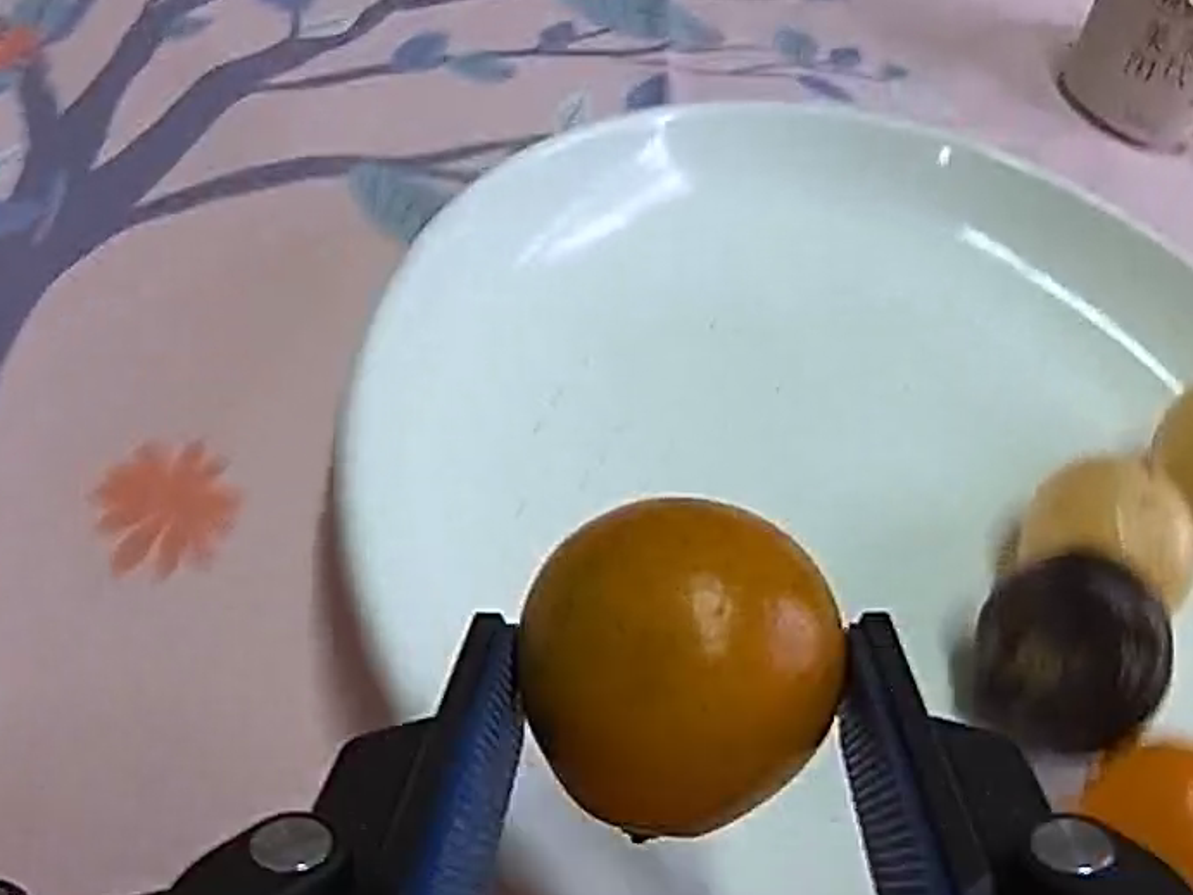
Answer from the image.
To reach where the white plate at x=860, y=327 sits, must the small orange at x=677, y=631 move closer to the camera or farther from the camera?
farther
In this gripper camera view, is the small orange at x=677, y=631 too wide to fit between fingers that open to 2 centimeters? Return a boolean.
true
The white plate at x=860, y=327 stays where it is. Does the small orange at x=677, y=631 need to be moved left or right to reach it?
right
